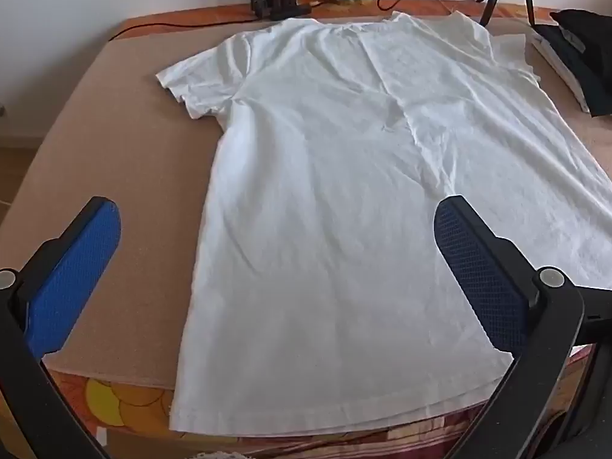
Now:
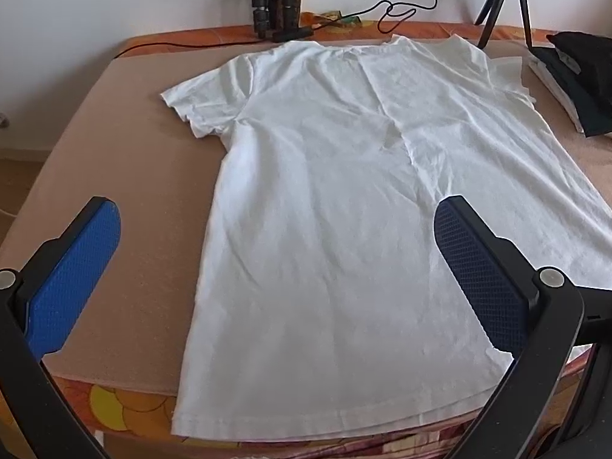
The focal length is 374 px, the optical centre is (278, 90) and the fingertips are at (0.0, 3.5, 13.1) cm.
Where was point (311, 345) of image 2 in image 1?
[313, 336]
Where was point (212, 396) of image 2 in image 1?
[211, 390]
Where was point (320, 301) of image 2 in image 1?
[321, 289]
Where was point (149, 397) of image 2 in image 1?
[146, 391]
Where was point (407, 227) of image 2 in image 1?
[411, 210]
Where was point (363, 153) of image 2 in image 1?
[364, 133]
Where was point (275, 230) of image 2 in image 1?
[274, 214]
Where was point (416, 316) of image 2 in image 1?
[422, 304]
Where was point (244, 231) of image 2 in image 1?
[241, 215]
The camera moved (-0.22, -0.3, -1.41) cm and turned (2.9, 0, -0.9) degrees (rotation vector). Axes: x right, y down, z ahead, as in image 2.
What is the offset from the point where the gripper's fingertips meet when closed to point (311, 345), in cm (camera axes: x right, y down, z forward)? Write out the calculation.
Match in image 1: (313, 336)
Lens distortion: too large to triangulate
Depth by eye ≈ 21.6 cm
Right of the camera ≈ 2.3 cm
Down from the camera ≈ 17.8 cm
Offset = (right, down, depth) - fingertips = (2.3, 17.8, 21.6) - (0.0, 3.5, 13.1) = (2.3, 14.3, 8.5) cm
Would closing now pinch that exact spot? no
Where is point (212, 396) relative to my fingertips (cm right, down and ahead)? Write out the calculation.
Match in image 1: (211, 390)
Lens distortion: too large to triangulate
Depth by eye ≈ 18.3 cm
Right of the camera ≈ -4.3 cm
Down from the camera ≈ 20.3 cm
Offset = (right, down, depth) - fingertips = (-4.3, 20.3, 18.3) - (0.0, 3.5, 13.1) = (-4.3, 16.8, 5.2) cm
Would closing now pinch that exact spot? no
